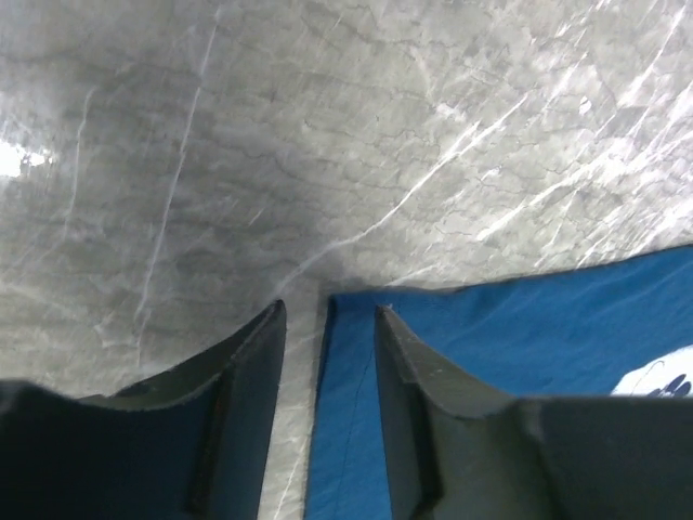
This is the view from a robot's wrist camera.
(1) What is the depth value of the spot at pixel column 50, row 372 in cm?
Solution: 12.5 cm
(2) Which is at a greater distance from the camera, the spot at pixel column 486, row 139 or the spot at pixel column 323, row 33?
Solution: the spot at pixel column 486, row 139
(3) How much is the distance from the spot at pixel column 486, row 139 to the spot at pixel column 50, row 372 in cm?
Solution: 16.3 cm
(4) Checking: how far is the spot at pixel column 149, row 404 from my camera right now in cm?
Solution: 6.2 cm
